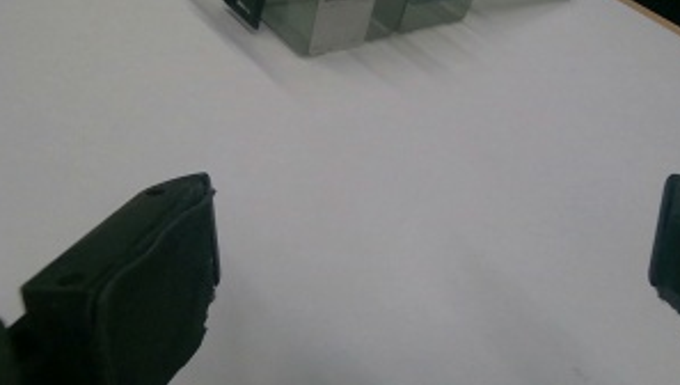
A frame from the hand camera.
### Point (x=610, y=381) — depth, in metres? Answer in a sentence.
From where the picture was taken, point (x=610, y=381) is about 0.147 m away.

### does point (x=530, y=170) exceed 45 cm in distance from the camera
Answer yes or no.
no

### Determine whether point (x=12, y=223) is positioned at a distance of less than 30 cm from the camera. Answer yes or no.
yes

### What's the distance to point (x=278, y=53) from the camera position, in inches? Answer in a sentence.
From where the picture was taken, point (x=278, y=53) is about 9.0 in away.

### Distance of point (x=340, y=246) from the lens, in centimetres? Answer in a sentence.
In this image, the depth of point (x=340, y=246) is roughly 16.3 cm.

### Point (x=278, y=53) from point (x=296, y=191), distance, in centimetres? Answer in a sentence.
The actual distance between point (x=278, y=53) and point (x=296, y=191) is close to 8.4 cm.

